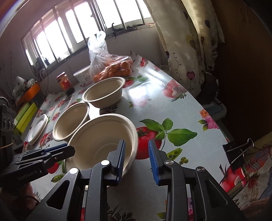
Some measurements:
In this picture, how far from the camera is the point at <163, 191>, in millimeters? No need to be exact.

114 mm

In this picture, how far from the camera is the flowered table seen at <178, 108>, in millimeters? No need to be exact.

214 mm

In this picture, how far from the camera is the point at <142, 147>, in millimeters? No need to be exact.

175 mm

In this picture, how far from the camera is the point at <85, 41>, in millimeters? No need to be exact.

531 mm

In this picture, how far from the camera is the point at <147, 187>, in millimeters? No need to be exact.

124 mm

